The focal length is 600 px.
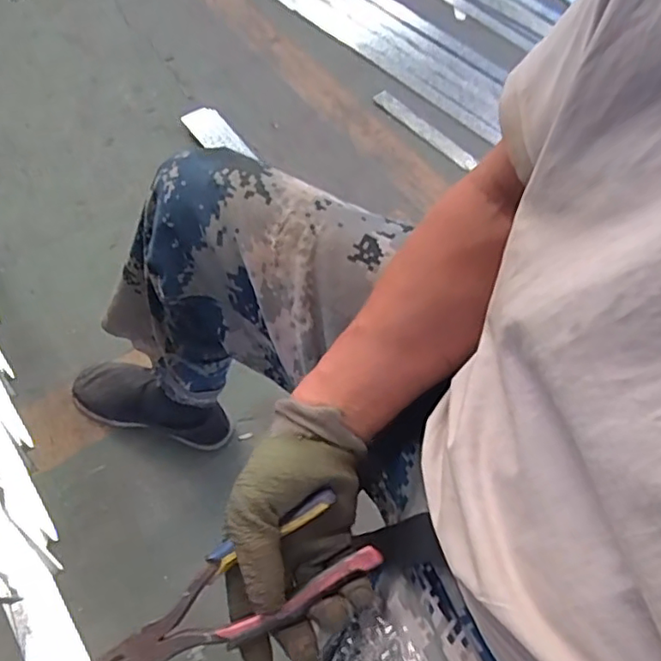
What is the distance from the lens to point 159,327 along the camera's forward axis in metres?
0.709

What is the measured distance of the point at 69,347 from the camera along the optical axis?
3.258 feet

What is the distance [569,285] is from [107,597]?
2.508 feet

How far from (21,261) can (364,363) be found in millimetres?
892

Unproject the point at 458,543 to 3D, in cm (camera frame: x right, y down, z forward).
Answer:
(6.9, 11.6, 32.7)

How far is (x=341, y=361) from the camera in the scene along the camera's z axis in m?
0.437

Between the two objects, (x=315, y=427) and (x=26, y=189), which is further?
(x=26, y=189)

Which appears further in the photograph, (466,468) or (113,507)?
(113,507)

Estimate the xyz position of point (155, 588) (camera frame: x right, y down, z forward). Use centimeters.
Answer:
(-24.5, 36.2, 80.5)

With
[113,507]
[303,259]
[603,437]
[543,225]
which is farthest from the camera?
[113,507]

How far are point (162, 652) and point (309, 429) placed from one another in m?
0.182

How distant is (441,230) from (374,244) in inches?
4.49

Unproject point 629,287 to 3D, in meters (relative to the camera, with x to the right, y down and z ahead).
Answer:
(0.109, -0.015, 0.230)

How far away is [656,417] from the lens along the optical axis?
0.724 ft

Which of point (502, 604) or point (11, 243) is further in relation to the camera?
point (11, 243)

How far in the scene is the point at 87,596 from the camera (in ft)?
2.558

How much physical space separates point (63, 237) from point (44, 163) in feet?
0.594

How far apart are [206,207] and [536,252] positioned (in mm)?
314

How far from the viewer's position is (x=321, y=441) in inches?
16.80

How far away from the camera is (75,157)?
3.994ft

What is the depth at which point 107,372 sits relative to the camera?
92.3 centimetres

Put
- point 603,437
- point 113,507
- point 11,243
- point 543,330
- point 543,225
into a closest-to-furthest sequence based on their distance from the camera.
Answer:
point 603,437 → point 543,330 → point 543,225 → point 113,507 → point 11,243

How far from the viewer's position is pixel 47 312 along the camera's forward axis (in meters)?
1.028
